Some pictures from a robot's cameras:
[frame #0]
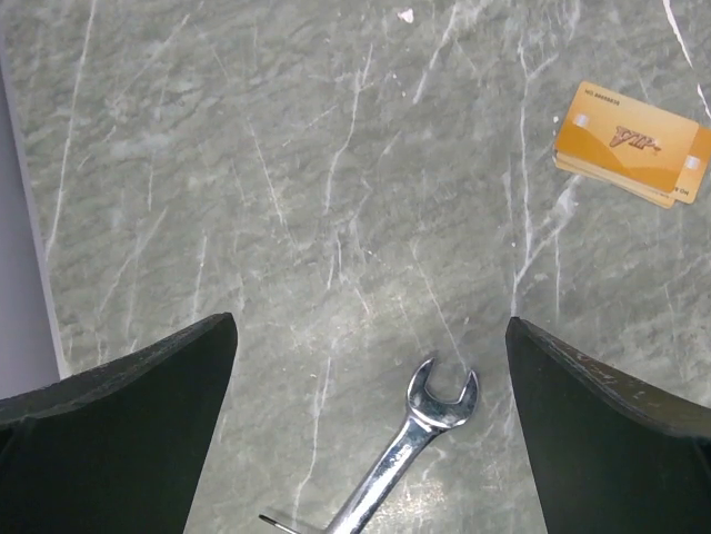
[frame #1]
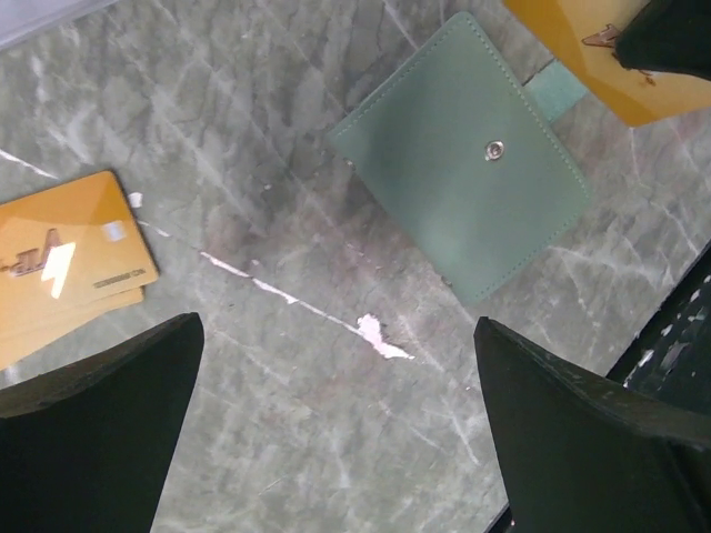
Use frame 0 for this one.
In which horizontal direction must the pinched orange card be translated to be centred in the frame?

left

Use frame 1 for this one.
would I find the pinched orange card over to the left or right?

right

